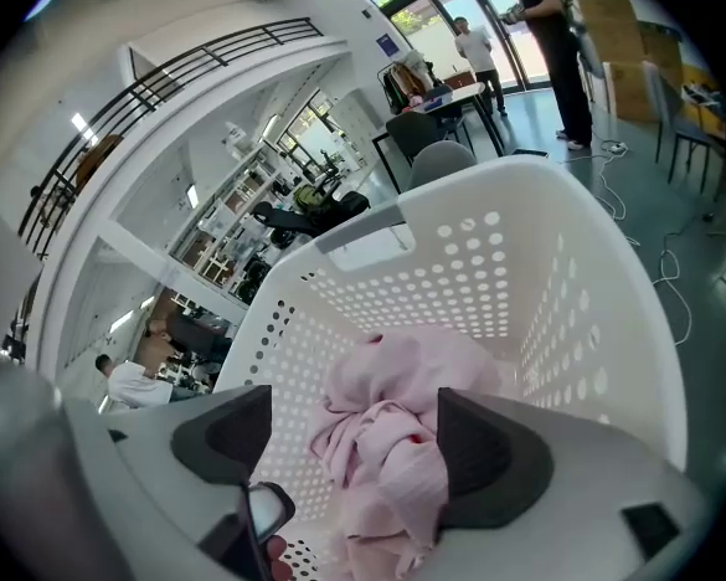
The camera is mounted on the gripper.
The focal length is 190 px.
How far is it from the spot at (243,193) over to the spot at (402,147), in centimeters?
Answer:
approximately 195.4 centimeters
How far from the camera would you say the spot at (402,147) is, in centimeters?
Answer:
approximately 153.3 centimeters
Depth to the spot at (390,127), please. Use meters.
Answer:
approximately 1.371 meters
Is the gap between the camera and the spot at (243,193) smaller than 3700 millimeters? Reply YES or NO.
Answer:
YES
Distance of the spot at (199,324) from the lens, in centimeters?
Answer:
approximately 204.3 centimeters
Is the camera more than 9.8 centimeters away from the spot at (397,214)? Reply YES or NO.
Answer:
YES
